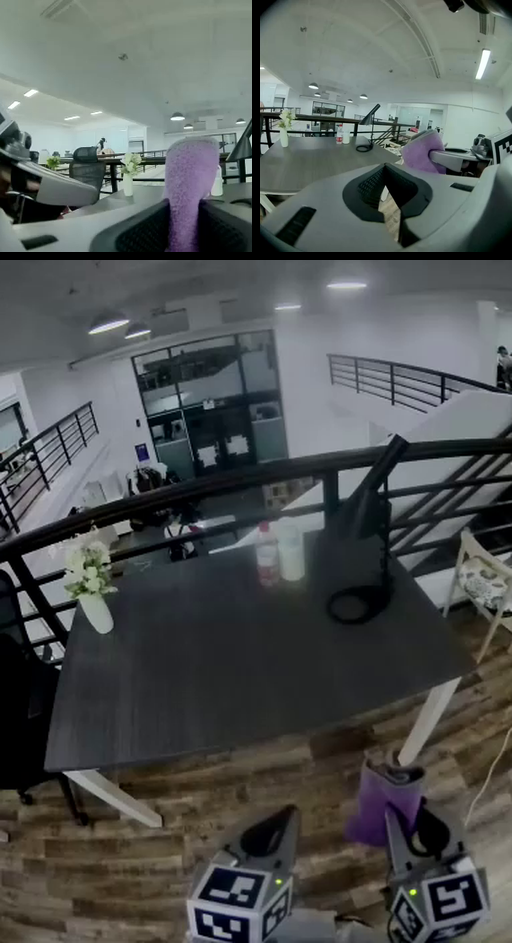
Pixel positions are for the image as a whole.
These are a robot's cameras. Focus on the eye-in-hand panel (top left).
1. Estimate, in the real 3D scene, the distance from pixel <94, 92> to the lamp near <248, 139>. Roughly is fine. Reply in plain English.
I get 3.3 metres.
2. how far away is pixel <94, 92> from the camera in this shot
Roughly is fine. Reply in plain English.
Approximately 3.4 metres.
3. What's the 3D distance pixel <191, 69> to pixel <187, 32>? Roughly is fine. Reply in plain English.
Close to 1.2 metres.
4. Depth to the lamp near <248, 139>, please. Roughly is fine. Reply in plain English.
0.5 metres.
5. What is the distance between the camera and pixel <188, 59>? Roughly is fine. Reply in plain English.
It's about 3.0 metres away.
